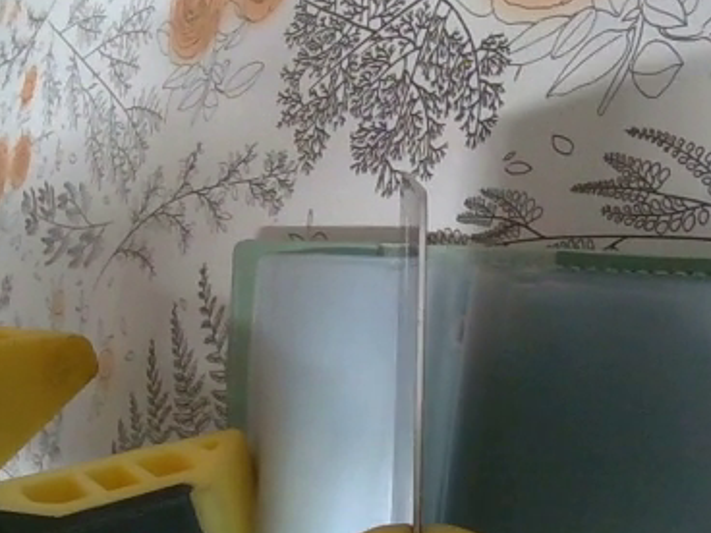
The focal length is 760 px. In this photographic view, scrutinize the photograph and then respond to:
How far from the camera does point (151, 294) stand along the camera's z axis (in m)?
0.254

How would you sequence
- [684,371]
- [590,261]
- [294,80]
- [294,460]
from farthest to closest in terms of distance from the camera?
[294,80] > [294,460] > [590,261] > [684,371]

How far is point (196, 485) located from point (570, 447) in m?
0.077

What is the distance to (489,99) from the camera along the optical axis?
150 millimetres

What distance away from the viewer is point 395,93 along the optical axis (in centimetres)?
17.2

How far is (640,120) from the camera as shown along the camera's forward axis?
4.84 inches

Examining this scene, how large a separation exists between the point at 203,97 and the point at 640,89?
15.5cm

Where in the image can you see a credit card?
[410, 373]

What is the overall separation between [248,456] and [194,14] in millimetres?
155

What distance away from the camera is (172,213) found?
250 mm

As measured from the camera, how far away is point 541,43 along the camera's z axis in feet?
0.464

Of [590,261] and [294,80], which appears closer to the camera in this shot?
[590,261]

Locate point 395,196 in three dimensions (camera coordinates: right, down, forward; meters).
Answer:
(0.009, -0.016, 0.168)

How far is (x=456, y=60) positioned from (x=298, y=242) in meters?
0.060

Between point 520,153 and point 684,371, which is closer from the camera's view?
point 684,371

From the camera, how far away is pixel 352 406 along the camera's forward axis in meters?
0.151

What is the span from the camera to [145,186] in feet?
0.882

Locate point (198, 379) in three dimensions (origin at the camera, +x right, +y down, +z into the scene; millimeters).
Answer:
(-46, 33, 223)
